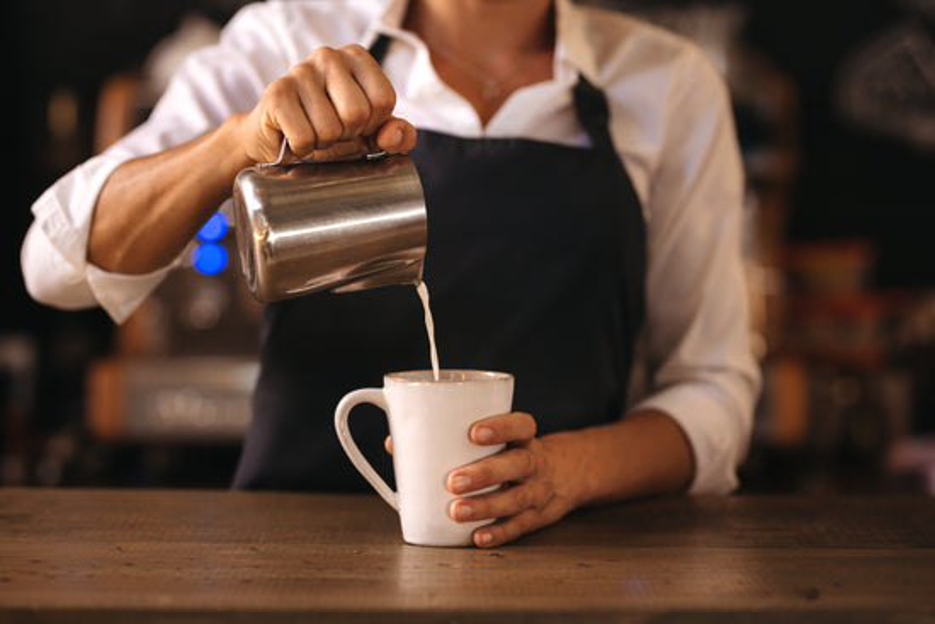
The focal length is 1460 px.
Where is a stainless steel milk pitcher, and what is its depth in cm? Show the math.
Pixel: (330, 226)
Opposite edges: (237, 235), (424, 216)
Apparent span = sqrt((424 - 237)^2 + (235 - 216)^2) = 188 px
Real span: about 11.9 cm
Distance from the camera = focal length * real span / apparent span = 1460 * 11.9 / 188 = 92.4 cm
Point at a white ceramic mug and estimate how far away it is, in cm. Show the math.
Pixel: (429, 444)
Opposite edges: (410, 543), (442, 371)
Apparent span = sqrt((442 - 410)^2 + (543 - 371)^2) = 175 px
Real span: about 10.9 cm
Distance from the camera = focal length * real span / apparent span = 1460 * 10.9 / 175 = 90.9 cm
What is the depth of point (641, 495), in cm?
108.2
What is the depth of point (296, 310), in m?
1.160
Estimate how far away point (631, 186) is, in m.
1.209
